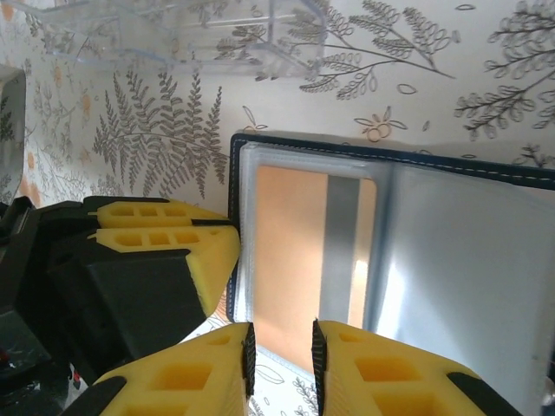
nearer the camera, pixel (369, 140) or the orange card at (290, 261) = Pixel (369, 140).
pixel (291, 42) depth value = 0.140 meters.
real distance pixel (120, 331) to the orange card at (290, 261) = 0.075 meters.
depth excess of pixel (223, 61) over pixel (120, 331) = 0.035 meters.
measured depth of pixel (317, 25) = 0.132 meters.
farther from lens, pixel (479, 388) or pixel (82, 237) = Pixel (82, 237).
